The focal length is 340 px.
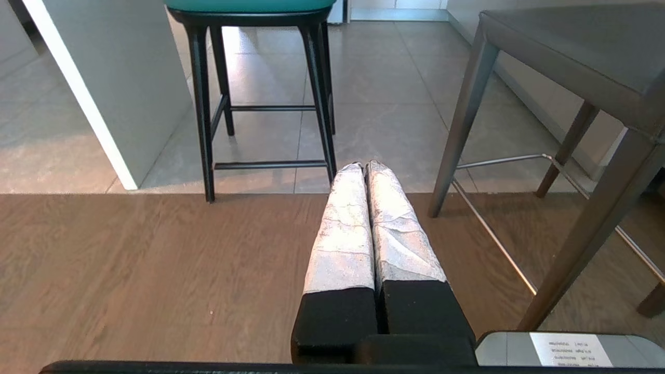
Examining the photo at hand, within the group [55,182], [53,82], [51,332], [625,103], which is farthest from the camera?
[53,82]

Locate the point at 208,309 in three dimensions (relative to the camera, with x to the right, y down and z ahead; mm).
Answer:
(-303, 286, 818)

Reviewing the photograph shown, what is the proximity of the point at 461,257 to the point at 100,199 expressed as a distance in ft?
3.676

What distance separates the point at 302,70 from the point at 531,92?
1.112m

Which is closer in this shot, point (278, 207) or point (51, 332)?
point (51, 332)

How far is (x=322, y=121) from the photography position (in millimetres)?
937

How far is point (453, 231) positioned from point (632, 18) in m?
0.611

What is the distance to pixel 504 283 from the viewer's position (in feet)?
2.879

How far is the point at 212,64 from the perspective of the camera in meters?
1.891

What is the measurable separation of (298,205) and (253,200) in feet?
0.480

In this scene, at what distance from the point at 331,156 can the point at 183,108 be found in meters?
0.816

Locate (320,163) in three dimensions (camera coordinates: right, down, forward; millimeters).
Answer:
(-39, -84, 1021)

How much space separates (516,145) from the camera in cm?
130.5

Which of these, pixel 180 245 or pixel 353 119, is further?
pixel 353 119

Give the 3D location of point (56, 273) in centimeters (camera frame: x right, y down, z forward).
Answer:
(-72.5, 21.4, 87.9)

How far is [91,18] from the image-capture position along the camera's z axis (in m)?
0.891

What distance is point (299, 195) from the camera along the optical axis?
110.9cm

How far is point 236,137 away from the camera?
4.422 feet

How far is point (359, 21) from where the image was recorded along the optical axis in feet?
8.093

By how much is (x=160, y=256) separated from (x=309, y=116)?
32.93 inches

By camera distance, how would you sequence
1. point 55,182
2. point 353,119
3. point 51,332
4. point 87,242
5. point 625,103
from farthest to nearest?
point 353,119 > point 55,182 > point 87,242 > point 51,332 > point 625,103

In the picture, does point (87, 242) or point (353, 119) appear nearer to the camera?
point (87, 242)

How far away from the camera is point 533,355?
50.6 cm
